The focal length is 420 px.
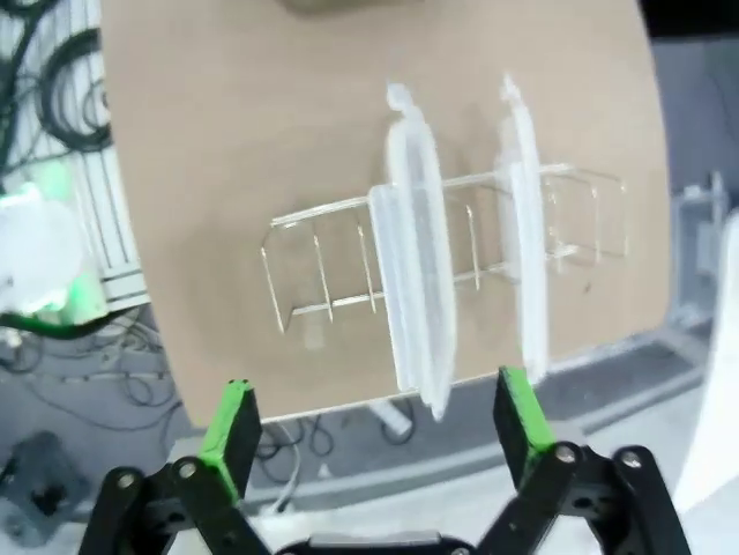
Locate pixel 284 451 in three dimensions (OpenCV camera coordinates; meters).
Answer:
(-0.303, 0.591, 1.417)

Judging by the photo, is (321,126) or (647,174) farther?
(647,174)

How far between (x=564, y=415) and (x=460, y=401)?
545 mm

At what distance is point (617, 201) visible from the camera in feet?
1.340

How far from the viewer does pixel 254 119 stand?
13.72 inches

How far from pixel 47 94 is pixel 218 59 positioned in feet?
1.062

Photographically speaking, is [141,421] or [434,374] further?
[141,421]

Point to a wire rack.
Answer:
[335, 279]

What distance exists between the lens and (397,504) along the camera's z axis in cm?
146.1

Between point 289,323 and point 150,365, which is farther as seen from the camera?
point 150,365

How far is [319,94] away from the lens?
0.349 m

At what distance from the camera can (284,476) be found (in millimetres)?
1445

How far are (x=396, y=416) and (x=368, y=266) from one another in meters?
1.153

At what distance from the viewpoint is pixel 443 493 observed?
150.2 cm

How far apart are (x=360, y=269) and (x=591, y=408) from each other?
1666 millimetres

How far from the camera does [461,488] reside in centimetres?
151.9

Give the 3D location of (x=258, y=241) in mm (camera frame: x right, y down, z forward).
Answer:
(-102, -42, 377)

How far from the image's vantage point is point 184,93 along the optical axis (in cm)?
33.3
